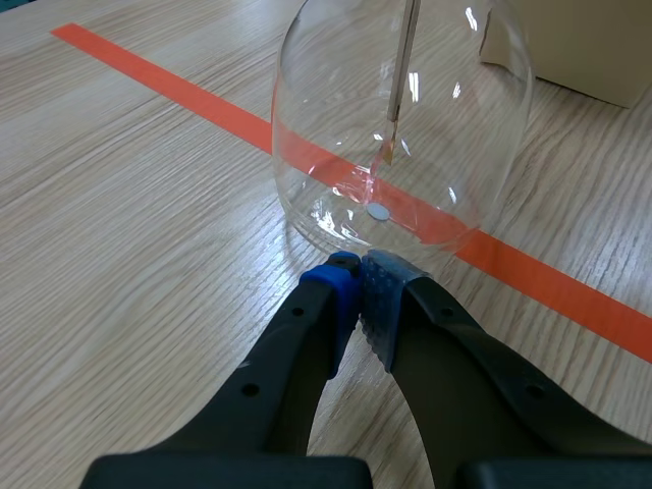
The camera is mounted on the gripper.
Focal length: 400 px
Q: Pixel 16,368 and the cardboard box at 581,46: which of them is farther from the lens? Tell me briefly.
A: The cardboard box at 581,46.
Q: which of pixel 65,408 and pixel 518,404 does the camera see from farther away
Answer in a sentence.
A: Pixel 65,408 is further away.
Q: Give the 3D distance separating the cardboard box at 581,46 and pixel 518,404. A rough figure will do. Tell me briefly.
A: Around 24 cm.
